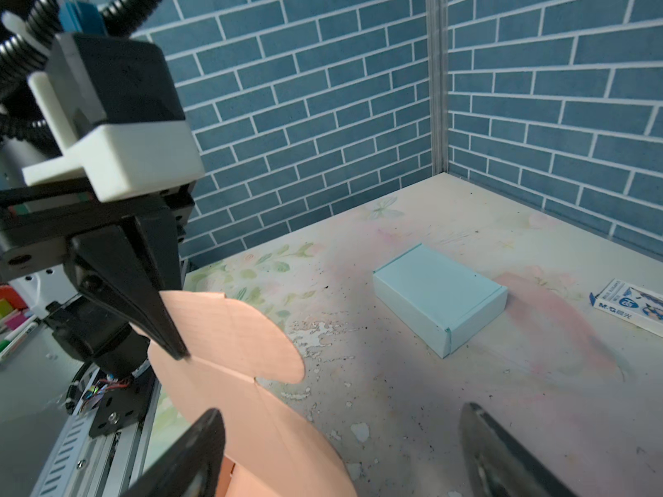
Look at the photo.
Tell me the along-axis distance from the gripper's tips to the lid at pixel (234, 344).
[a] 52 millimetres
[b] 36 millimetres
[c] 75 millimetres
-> b
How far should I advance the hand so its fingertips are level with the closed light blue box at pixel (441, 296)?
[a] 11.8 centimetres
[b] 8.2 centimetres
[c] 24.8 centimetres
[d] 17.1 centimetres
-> c
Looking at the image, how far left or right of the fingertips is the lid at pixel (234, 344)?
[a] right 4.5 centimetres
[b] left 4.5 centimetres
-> b
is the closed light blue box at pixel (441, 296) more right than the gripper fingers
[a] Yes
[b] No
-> a
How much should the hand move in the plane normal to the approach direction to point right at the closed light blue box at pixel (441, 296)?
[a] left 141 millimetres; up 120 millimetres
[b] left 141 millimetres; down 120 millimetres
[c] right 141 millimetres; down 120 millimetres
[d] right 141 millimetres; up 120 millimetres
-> c
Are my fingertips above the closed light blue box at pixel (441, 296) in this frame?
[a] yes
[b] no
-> b
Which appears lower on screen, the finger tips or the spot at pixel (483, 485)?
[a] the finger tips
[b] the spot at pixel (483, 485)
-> b
